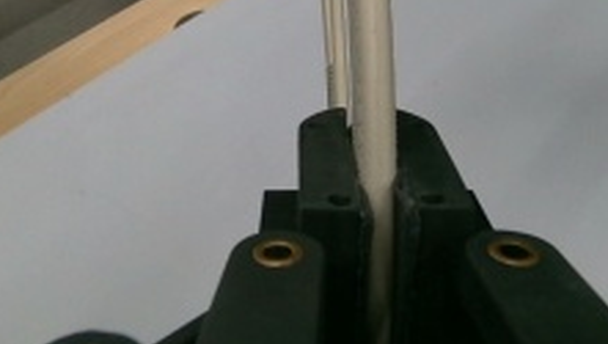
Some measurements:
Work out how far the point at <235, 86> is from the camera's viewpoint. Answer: roughly 460mm
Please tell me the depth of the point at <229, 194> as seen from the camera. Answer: roughly 391mm
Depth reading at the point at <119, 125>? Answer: roughly 442mm
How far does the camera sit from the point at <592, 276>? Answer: roughly 332mm
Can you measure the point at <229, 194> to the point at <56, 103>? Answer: roughly 176mm
